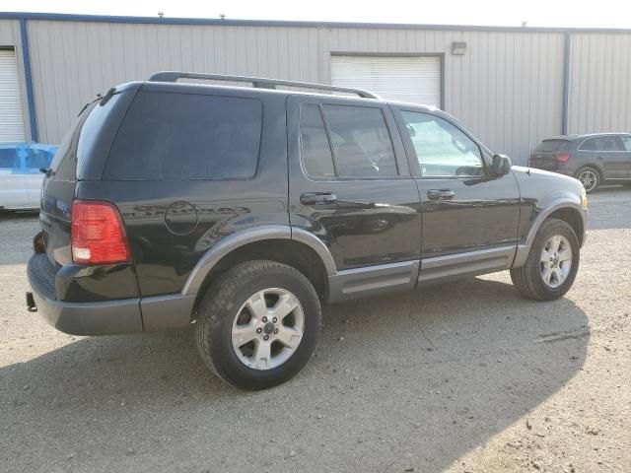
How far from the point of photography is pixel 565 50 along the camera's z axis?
60.3 feet

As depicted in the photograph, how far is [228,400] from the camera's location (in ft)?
10.1

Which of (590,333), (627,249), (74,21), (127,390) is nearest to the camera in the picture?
(127,390)

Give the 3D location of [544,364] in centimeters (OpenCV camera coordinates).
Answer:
(152, 85, 349)

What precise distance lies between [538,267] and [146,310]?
134 inches

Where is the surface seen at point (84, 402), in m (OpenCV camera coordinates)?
(-1.36, 0.98, 3.10)

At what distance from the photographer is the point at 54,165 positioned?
346 cm

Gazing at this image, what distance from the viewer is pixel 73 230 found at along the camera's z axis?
8.98ft

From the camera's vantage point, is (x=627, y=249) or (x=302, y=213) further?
(x=627, y=249)

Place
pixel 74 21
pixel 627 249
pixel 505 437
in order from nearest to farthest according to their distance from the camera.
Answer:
pixel 505 437
pixel 627 249
pixel 74 21

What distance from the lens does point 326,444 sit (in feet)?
8.61

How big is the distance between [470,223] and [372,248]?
39.0 inches

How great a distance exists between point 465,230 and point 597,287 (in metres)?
2.07

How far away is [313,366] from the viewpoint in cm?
354

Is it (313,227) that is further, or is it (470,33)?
(470,33)

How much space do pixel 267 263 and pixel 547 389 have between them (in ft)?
6.02

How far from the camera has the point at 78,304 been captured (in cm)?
273

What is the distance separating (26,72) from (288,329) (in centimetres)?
1488

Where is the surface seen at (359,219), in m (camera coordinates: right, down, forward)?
(0.29, -0.12, 3.53)

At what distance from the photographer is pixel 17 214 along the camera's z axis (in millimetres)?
11891

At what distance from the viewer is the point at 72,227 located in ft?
9.00

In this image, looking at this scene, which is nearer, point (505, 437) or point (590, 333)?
point (505, 437)

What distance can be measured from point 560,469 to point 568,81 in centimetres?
1896
